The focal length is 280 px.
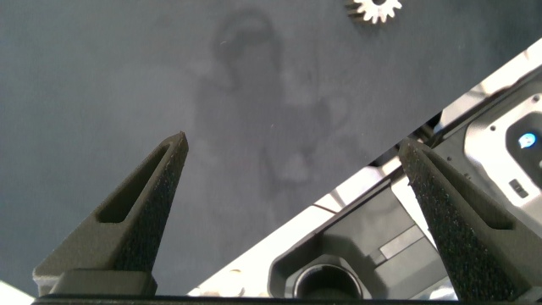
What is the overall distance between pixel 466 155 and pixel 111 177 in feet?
1.453

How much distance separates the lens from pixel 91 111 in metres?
0.250

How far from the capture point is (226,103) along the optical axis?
0.866 feet

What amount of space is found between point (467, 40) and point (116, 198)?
0.329 metres

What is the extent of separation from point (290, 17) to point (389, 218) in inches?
11.52

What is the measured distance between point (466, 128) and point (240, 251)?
0.345 m

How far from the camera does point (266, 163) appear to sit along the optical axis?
294mm

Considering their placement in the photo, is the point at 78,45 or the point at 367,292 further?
the point at 367,292

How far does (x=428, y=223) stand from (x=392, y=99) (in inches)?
8.17

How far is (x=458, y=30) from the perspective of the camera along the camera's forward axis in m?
0.264

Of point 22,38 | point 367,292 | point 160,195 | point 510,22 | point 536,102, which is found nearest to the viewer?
point 160,195

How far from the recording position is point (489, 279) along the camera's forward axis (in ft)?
0.234

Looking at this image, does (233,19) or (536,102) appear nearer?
(233,19)

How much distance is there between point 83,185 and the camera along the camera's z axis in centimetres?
27.7

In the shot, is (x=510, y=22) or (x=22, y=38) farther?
(x=510, y=22)

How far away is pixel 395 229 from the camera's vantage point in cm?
38.5

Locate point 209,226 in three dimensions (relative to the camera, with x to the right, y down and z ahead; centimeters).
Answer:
(-7.0, 8.6, 31.6)

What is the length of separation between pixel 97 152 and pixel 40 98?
0.064 m

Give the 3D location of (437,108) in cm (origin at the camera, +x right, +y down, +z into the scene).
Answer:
(17.9, -4.6, 29.4)

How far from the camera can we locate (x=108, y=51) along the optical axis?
23.3 cm

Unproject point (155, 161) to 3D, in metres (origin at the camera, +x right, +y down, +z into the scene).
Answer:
(-0.042, 0.003, 0.100)

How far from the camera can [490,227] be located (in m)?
0.082

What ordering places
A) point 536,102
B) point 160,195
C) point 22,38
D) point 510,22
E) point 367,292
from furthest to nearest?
point 367,292, point 536,102, point 510,22, point 22,38, point 160,195
